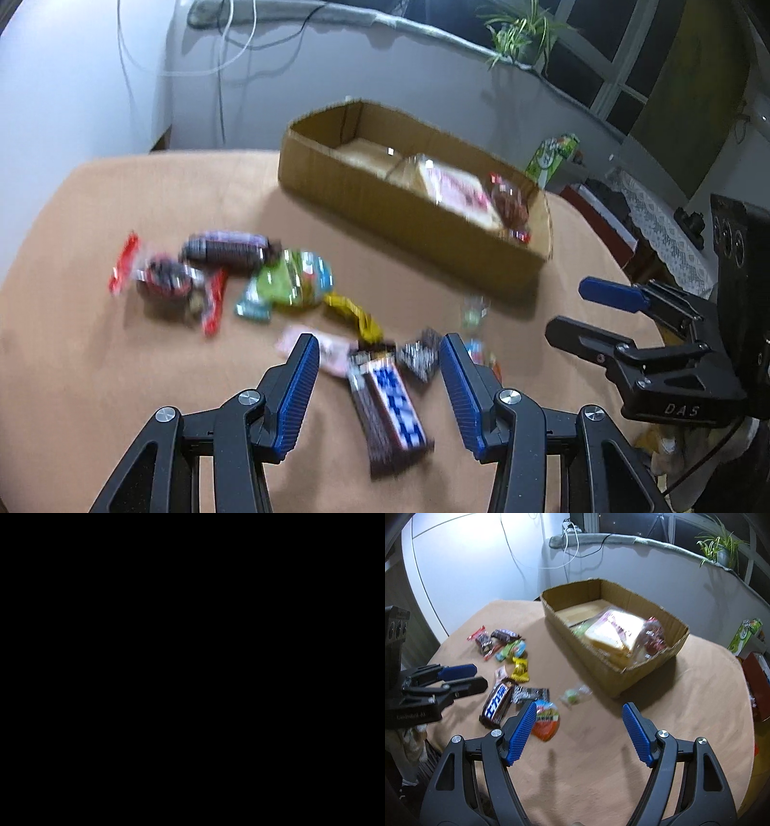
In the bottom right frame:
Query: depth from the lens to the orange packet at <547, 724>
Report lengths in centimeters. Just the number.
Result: 15.9
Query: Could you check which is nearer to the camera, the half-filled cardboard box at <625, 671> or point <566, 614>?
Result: half-filled cardboard box at <625, 671>
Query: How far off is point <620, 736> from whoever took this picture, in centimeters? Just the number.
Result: 15.7
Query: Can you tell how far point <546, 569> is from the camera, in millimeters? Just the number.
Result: 685
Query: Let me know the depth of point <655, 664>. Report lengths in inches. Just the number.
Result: 6.8
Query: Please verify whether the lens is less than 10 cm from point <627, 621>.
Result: no
